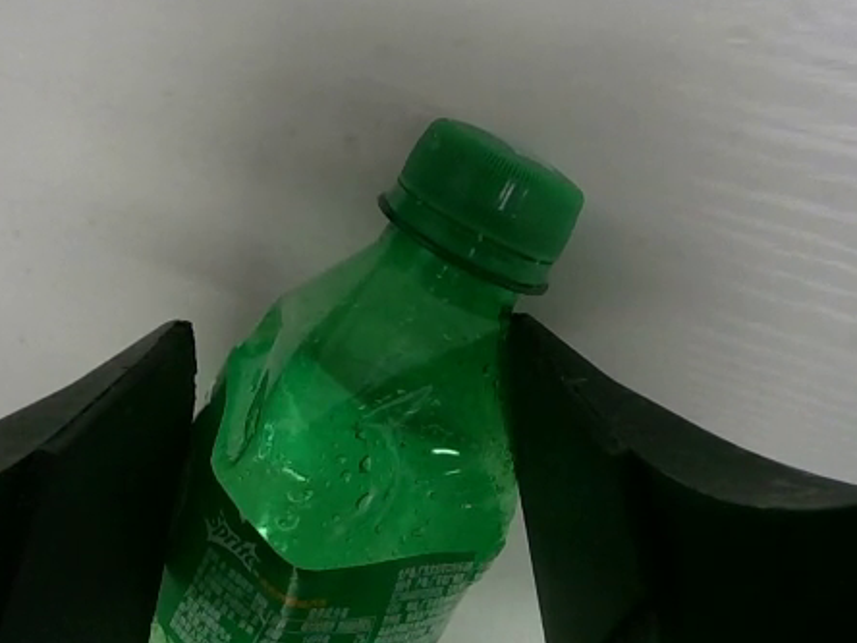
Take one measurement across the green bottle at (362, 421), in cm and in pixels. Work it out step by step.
Actual size ≈ 5.1 cm
Edge pixels: (214, 386), (512, 458)
Apparent size = √((512 - 214)² + (458 - 386)²) = 307 px
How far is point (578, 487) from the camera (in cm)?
9.4
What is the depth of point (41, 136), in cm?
18.5
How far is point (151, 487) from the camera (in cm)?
11.8
